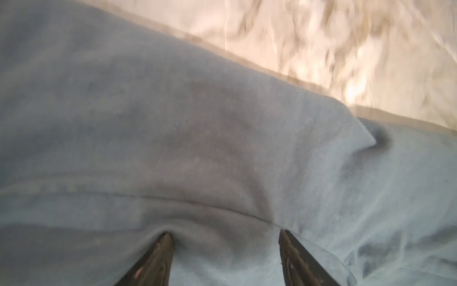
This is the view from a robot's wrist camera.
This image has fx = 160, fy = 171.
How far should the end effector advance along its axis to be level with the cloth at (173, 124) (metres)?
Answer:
I'd say 0.032 metres.
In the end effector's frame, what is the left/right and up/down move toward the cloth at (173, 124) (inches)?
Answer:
Move the gripper 1.2 inches to the left and 2.2 inches up.
